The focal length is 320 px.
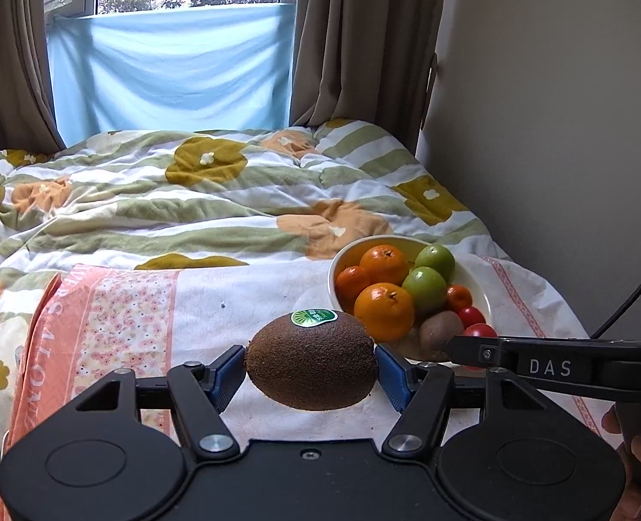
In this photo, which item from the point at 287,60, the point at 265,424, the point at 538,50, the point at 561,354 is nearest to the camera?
the point at 561,354

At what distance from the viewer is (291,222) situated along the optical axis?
75.8 centimetres

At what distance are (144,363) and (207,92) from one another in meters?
1.37

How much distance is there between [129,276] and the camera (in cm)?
36.5

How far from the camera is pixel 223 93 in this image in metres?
1.29

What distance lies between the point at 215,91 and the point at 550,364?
1544 millimetres

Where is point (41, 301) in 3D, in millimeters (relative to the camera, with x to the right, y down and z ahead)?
(-335, 43, 273)

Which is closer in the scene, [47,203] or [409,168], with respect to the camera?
[47,203]

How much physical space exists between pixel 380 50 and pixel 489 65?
439 millimetres

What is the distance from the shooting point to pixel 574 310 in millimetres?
724

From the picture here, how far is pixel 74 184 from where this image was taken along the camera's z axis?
76.7 cm

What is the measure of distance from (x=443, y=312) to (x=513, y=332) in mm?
139

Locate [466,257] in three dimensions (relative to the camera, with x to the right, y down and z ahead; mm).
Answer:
(233, -7, 474)

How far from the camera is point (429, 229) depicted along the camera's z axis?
0.83 meters

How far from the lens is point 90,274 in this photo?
0.35 m

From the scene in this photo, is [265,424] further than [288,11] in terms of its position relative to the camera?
No

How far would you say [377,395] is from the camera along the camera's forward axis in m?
0.28

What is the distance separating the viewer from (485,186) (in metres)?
1.07

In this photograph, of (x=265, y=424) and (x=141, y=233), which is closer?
(x=265, y=424)

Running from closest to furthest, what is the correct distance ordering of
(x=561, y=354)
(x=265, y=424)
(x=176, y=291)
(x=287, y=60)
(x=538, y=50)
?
1. (x=561, y=354)
2. (x=265, y=424)
3. (x=176, y=291)
4. (x=538, y=50)
5. (x=287, y=60)

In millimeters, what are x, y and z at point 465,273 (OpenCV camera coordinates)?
(190, 15, 389)

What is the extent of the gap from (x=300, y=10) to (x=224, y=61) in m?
0.43

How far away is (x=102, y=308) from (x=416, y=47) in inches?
58.56
